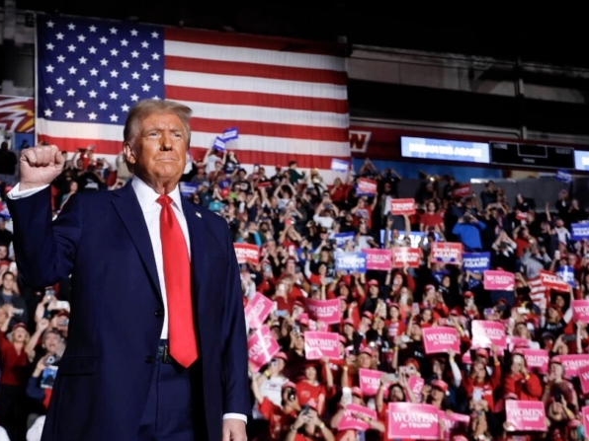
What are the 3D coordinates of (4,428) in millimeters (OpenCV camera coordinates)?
(-2044, 1469, 6707)

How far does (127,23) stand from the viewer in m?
15.5

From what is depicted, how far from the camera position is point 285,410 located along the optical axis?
24.1ft

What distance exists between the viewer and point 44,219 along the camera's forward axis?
1.99 m

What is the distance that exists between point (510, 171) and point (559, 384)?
10.3m

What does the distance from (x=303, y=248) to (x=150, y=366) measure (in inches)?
350

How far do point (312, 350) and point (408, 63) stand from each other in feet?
39.8

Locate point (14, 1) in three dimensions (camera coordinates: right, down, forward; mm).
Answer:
(-4795, -3754, 16291)

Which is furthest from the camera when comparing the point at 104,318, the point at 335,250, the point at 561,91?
the point at 561,91

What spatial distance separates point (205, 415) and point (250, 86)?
1424 centimetres

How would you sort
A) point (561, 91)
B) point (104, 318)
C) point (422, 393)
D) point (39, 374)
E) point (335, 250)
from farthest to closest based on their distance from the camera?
point (561, 91) → point (335, 250) → point (422, 393) → point (39, 374) → point (104, 318)

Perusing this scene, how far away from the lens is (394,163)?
17656 millimetres

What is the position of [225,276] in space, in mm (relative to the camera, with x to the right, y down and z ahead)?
(-165, 136, 2296)

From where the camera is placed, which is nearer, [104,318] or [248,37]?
[104,318]

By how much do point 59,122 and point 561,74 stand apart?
11126 mm

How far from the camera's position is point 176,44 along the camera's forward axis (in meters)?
15.7

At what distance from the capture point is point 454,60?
1954cm

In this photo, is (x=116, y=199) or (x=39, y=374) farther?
(x=39, y=374)

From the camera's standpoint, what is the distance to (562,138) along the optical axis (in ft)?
65.8

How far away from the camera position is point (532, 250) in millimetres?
12196

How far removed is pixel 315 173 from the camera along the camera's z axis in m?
14.2

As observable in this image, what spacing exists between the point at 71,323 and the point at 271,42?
1455 cm

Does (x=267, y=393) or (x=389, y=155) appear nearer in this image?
(x=267, y=393)
